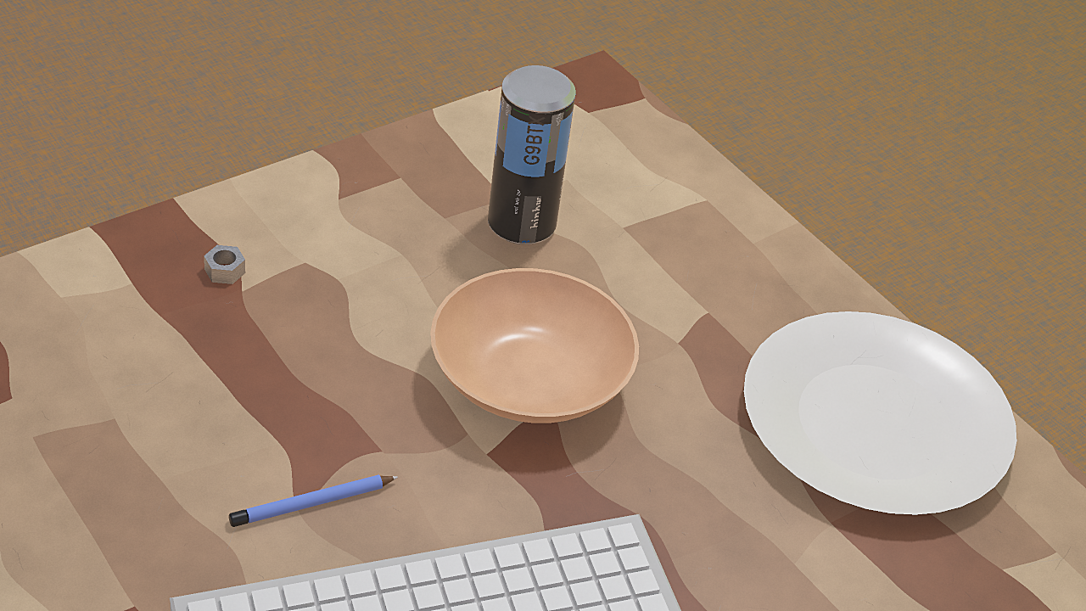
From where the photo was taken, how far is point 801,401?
1.24m

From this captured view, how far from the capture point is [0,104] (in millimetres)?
2781

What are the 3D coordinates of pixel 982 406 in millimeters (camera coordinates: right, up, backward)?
(310, -71, -1245)

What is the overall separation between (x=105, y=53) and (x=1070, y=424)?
1629mm

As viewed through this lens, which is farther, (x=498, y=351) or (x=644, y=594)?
(x=498, y=351)

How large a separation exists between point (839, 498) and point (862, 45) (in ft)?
6.92

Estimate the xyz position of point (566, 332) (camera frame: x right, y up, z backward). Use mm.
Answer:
(17, -19, -1261)

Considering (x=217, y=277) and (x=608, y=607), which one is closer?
(x=608, y=607)

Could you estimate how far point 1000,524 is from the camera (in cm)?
118.4

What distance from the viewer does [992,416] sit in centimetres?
123.7

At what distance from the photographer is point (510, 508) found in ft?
3.77

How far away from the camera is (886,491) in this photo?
118.0cm

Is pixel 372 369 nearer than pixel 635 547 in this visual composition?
No

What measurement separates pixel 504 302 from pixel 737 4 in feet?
6.73

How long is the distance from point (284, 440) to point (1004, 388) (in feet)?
5.31

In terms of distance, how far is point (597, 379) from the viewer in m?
1.23

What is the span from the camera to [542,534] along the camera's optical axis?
111.9 centimetres
